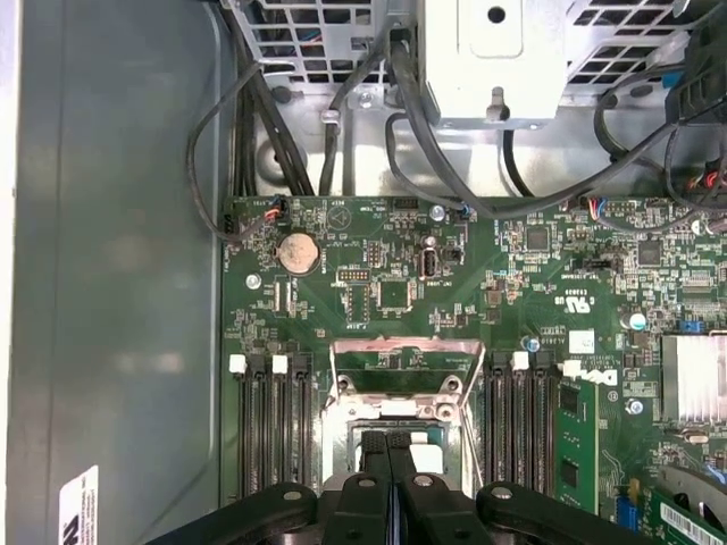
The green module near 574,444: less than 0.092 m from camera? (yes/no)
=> no
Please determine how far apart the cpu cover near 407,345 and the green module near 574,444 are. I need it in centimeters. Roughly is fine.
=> Roughly 9 cm.
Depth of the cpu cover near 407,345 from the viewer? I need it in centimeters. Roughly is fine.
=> I'd estimate 23 cm.
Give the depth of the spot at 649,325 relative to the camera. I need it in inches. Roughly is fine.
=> Somewhere near 9 in.
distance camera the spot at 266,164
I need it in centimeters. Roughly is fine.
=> Approximately 25 cm.
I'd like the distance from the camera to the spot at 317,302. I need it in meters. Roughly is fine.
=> Depth: 0.23 m.
